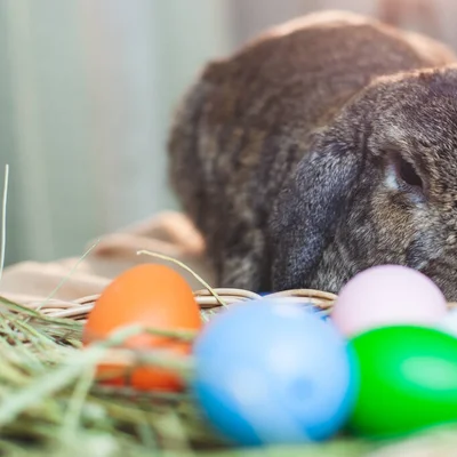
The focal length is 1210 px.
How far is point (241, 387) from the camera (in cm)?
38.5
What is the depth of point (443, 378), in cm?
40.1
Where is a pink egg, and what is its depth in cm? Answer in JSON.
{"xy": [387, 299], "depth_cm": 47.1}
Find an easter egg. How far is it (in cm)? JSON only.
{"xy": [423, 381], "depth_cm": 40.1}
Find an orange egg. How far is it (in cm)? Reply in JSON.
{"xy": [149, 311], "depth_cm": 45.5}
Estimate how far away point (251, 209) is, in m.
0.712
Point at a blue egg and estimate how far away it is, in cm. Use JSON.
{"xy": [273, 375], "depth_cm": 38.8}
